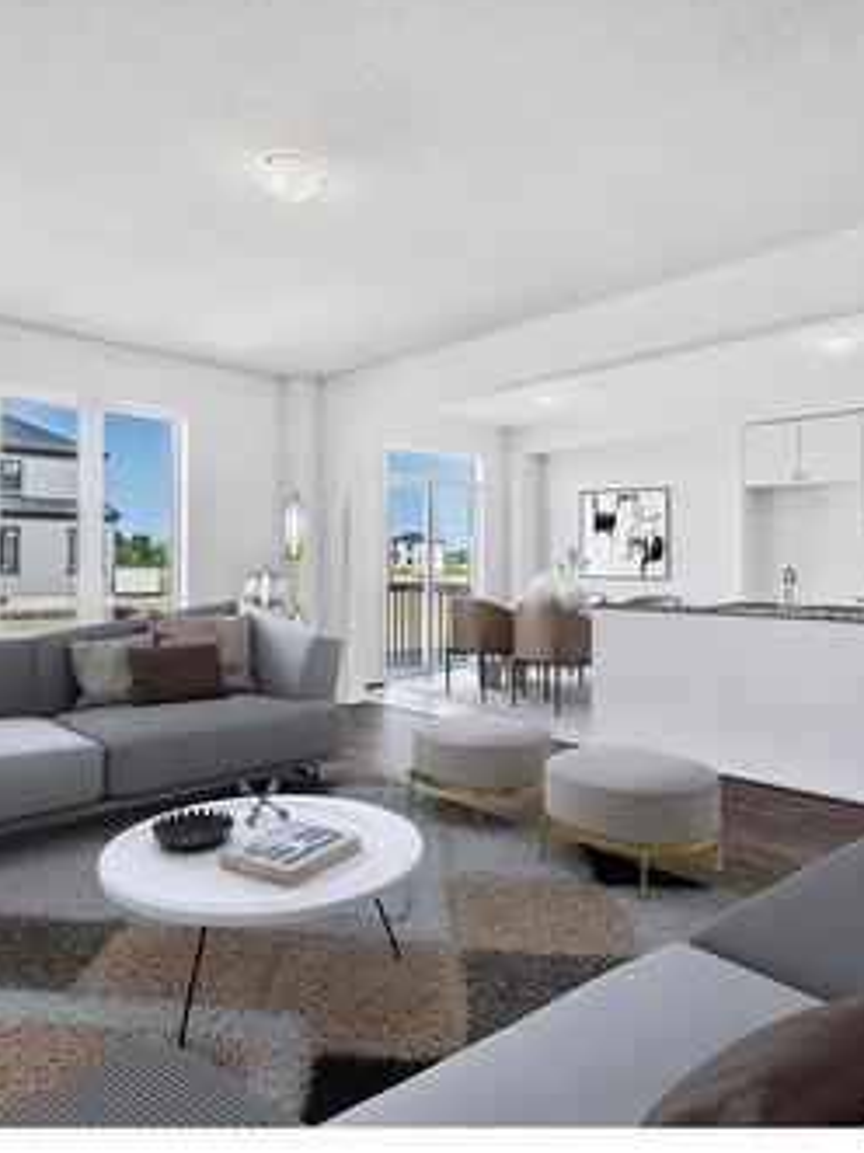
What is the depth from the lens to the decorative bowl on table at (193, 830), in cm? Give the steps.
Opposite edges: (153, 836), (234, 823)
True size parallel to the image plane ≈ 21.1 cm
Size in the image = sqrt((234 - 153)^2 + (836 - 823)^2) = 82 px
Focal length ≈ 770 px
Distance from the camera = focal length * true size / size in the image = 770 * 21.1 / 82 = 198.1 cm
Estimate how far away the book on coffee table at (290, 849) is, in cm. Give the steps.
Opposite edges: (232, 872), (346, 832)
True size parallel to the image plane ≈ 29.2 cm
Size in the image = sqrt((346 - 232)^2 + (872 - 832)^2) = 121 px
Distance from the camera = focal length * true size / size in the image = 770 * 29.2 / 121 = 185.8 cm
